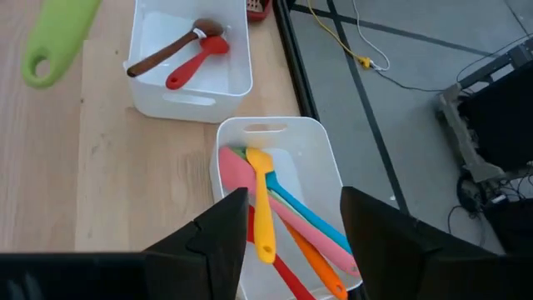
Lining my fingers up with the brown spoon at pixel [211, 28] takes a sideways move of 9.4 centimeters left.
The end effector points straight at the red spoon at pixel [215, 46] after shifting 8.8 centimeters left and 6.3 centimeters up.
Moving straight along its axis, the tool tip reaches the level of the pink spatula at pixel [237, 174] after 19.3 centimeters.
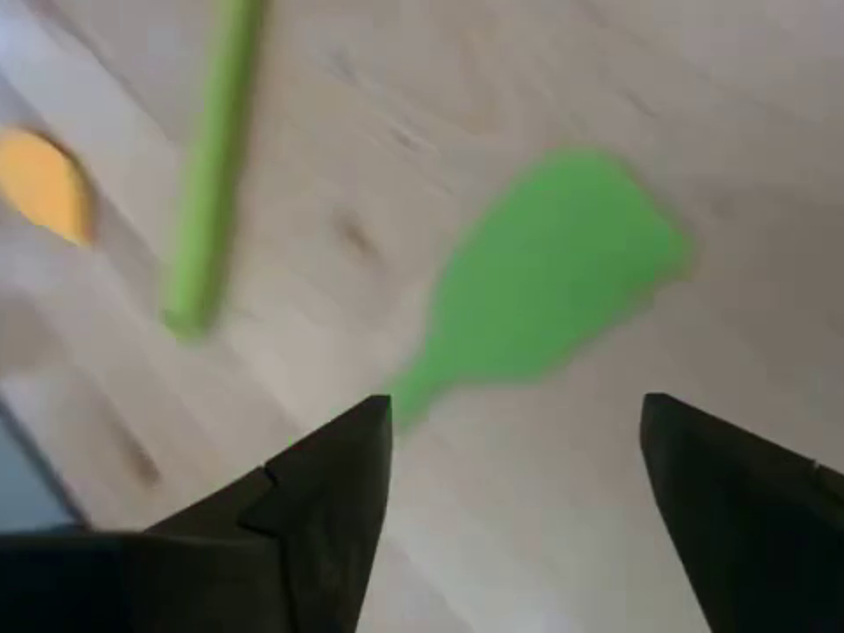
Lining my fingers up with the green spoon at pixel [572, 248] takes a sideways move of 1.5 centimeters right.
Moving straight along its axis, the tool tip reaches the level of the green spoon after 3.2 centimeters.
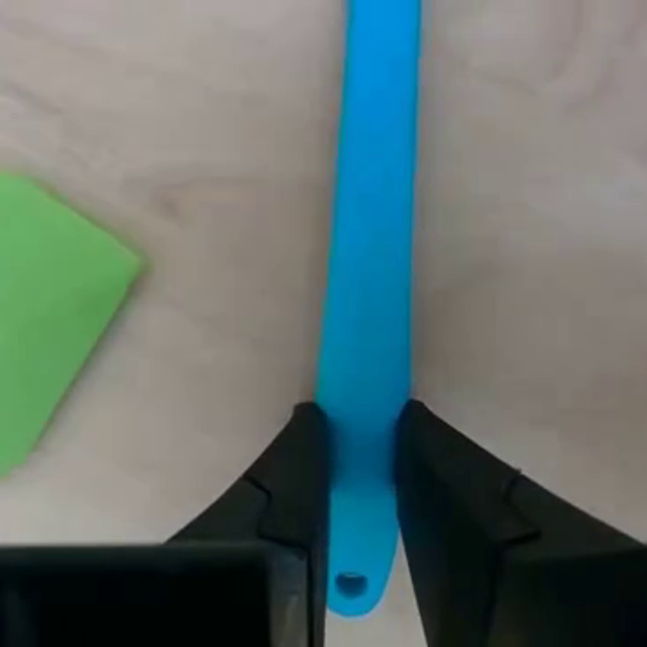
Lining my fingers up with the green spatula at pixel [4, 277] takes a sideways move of 6.1 centimeters left.
